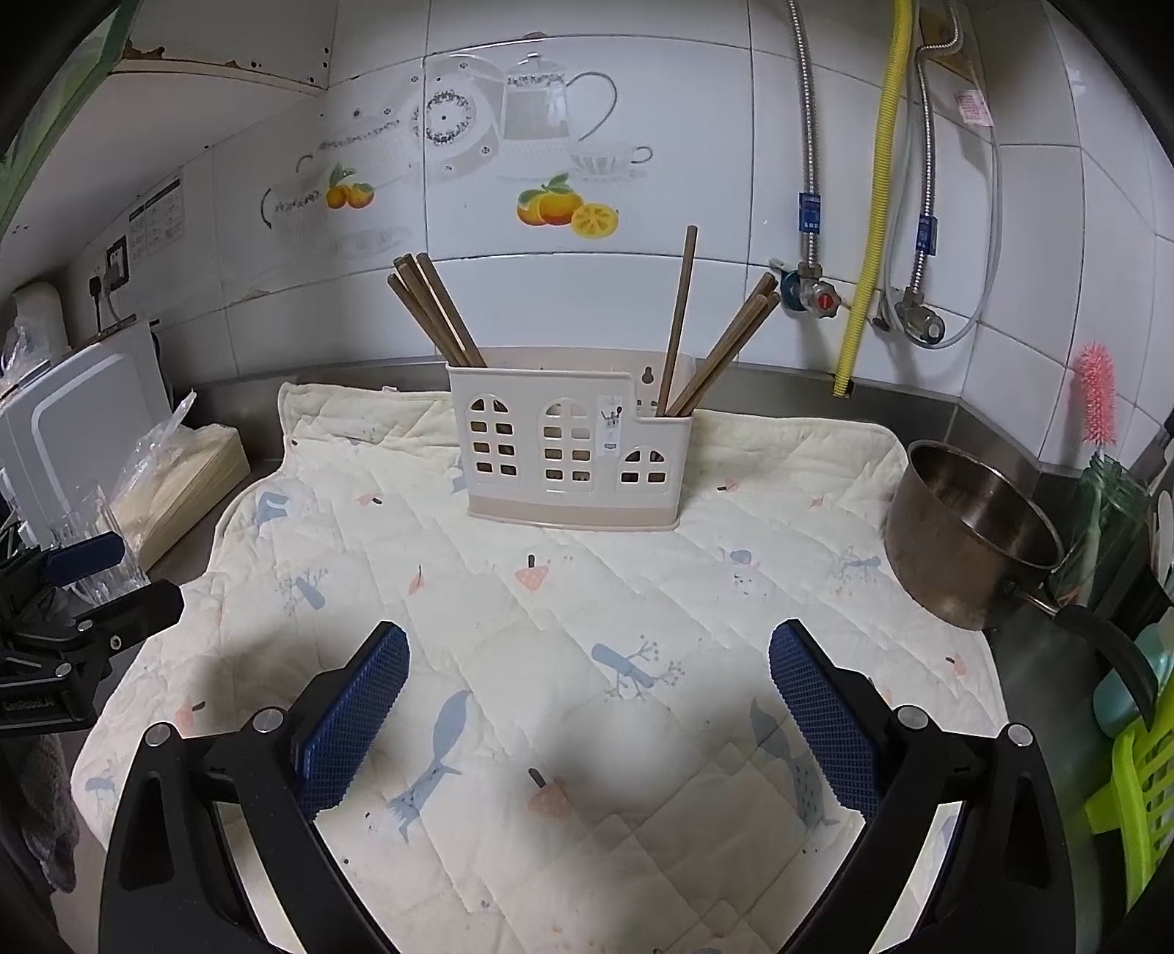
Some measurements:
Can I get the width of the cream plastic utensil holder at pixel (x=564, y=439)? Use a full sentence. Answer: Width-wise, the cream plastic utensil holder at pixel (x=564, y=439) comes in at 189 millimeters.
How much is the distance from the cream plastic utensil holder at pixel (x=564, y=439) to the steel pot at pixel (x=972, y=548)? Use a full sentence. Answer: Measured in 3D, the distance from the cream plastic utensil holder at pixel (x=564, y=439) to the steel pot at pixel (x=972, y=548) is 331 millimeters.
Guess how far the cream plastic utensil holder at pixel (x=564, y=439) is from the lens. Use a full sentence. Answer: The camera is separated from the cream plastic utensil holder at pixel (x=564, y=439) by 350 millimeters.
